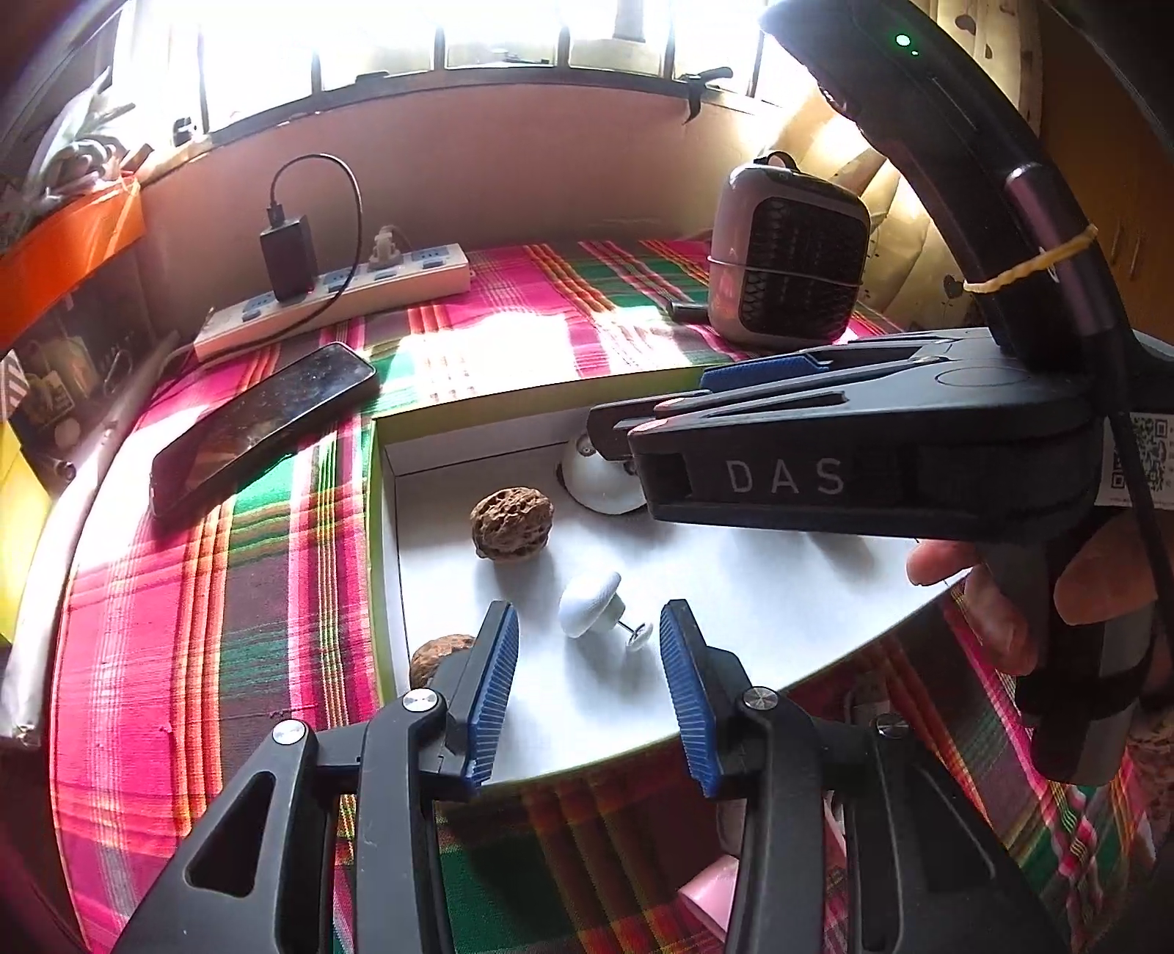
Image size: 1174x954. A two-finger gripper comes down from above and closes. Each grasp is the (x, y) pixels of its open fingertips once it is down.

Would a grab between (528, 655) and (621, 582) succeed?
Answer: Yes

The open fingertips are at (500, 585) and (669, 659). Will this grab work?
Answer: No

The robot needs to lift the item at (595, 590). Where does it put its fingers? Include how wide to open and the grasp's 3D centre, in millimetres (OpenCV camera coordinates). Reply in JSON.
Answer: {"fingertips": [[510, 682], [643, 568]], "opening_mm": 64, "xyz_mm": [-2, 42, 148]}

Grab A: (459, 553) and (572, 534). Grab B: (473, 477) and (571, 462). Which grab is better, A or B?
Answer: A

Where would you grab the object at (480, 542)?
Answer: [[449, 554], [582, 538]]

